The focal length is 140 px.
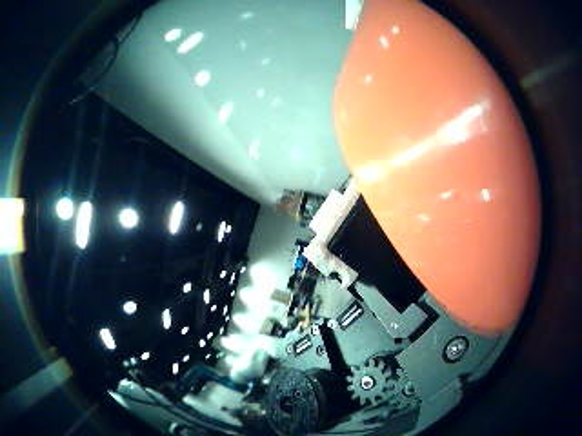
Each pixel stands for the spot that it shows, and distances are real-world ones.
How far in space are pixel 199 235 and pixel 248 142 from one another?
3.470m

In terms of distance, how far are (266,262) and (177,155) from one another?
5.203 metres

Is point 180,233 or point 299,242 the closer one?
point 180,233

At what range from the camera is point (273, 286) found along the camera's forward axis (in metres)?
5.506

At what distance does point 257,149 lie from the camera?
4.987 ft

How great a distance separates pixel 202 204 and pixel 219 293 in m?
3.841

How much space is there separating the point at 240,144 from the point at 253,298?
6.187 m

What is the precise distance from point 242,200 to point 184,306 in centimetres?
444.0

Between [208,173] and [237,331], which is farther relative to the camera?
[237,331]

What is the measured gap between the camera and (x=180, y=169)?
2.662m

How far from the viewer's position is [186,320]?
10.443ft

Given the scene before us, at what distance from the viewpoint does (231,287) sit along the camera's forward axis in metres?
5.703

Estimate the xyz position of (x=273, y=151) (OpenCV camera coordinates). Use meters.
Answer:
(-0.179, -0.723, 1.467)

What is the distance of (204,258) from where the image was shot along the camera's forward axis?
4.003 metres

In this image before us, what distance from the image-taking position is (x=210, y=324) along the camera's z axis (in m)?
4.481

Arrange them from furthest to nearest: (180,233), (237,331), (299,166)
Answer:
1. (237,331)
2. (180,233)
3. (299,166)

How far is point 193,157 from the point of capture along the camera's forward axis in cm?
250.9

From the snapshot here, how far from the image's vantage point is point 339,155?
1.169m

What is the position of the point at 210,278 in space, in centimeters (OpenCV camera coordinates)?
(-266.7, 212.6, 397.8)

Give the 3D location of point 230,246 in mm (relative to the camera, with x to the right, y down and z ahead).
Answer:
(-2369, 1219, 5171)

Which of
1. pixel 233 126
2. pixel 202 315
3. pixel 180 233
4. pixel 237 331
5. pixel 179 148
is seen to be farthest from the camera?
pixel 237 331

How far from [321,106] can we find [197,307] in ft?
20.092
